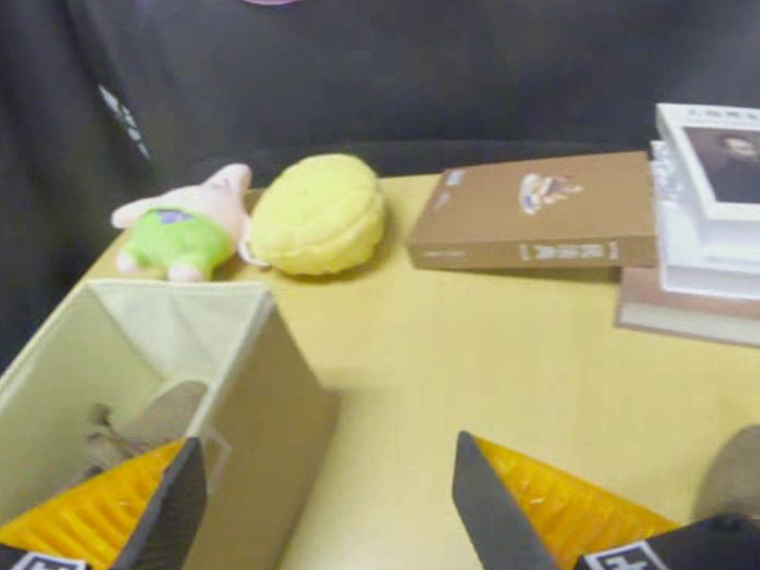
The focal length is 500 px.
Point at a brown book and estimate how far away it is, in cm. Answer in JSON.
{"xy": [537, 214], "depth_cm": 49.5}
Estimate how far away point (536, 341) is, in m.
0.429
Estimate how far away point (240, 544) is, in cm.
28.0
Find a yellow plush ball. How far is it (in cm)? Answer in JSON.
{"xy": [317, 214], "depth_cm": 54.7}
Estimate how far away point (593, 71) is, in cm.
66.9
